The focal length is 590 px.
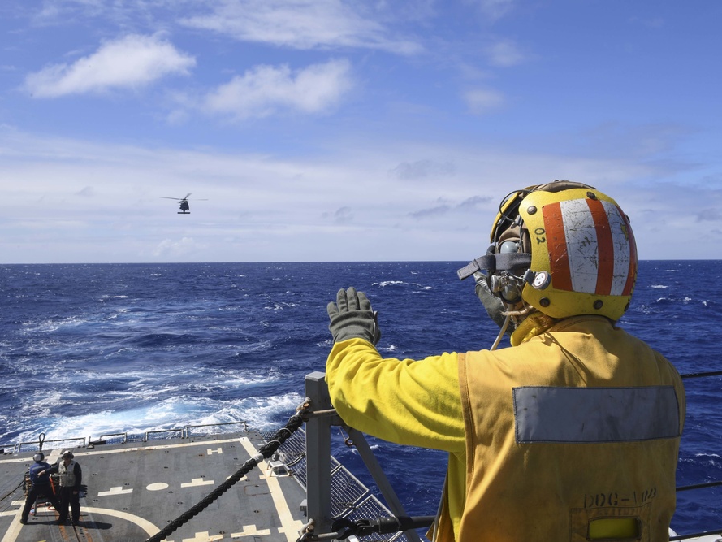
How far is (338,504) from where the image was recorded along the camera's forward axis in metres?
7.54

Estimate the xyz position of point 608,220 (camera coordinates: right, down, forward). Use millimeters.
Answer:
(1046, -212, 2479)

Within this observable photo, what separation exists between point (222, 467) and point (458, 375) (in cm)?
1769

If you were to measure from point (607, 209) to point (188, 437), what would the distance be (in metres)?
21.5

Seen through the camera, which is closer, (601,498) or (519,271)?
(601,498)

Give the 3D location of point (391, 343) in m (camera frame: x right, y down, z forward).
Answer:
(2.83, 6.62, 53.77)

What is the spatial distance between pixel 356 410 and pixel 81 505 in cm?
1626

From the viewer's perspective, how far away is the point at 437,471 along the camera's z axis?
76.9 feet

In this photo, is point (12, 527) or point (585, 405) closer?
point (585, 405)

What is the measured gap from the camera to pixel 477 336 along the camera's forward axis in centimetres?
5757

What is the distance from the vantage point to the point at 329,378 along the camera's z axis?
263cm

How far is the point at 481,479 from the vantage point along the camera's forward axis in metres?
2.21

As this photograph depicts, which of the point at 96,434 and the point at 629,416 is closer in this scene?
the point at 629,416

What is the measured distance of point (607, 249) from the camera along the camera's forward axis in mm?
2438

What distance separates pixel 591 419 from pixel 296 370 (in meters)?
42.1

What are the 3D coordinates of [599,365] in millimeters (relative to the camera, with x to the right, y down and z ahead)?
(916, 362, 2251)

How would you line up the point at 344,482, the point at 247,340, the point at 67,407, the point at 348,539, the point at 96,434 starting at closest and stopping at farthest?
1. the point at 348,539
2. the point at 344,482
3. the point at 96,434
4. the point at 67,407
5. the point at 247,340

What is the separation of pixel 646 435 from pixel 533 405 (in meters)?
0.53

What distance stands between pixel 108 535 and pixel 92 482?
4.04 m

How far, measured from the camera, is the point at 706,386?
36798mm

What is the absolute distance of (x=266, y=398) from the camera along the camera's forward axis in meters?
34.3

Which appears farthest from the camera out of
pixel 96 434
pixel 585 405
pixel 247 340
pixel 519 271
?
pixel 247 340

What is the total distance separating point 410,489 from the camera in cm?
2140
